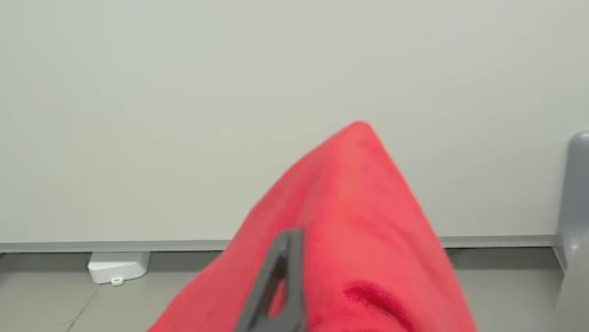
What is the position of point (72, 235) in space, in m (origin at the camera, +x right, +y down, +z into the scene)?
(-0.366, 0.115, 0.917)

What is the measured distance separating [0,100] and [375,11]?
0.535 metres

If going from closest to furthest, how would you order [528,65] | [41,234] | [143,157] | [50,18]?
[528,65] → [50,18] → [143,157] → [41,234]

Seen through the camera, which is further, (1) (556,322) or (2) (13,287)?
(2) (13,287)

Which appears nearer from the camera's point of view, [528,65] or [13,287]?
[528,65]

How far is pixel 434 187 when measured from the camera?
75.8cm

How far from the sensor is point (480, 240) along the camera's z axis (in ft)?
2.590

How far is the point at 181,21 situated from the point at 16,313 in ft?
1.840

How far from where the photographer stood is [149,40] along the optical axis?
0.720 meters

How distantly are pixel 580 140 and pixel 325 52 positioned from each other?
1.105 feet

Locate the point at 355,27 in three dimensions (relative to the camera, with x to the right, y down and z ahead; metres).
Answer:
(0.071, -0.162, 0.667)

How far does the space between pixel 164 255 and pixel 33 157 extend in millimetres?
271

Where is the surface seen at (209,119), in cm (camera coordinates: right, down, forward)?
(-11.5, -6.1, 76.2)

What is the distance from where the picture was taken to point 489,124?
69.9 centimetres

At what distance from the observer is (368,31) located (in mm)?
667

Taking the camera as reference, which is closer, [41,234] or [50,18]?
[50,18]

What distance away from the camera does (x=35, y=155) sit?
84.1 cm

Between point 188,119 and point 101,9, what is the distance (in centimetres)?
17.0

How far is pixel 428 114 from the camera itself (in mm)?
707

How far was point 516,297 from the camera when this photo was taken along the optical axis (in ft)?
2.552

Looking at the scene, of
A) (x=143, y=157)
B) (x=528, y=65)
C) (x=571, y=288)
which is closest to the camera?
(x=571, y=288)

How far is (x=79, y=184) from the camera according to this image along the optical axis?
858 millimetres

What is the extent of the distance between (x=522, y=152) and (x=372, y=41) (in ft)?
0.799
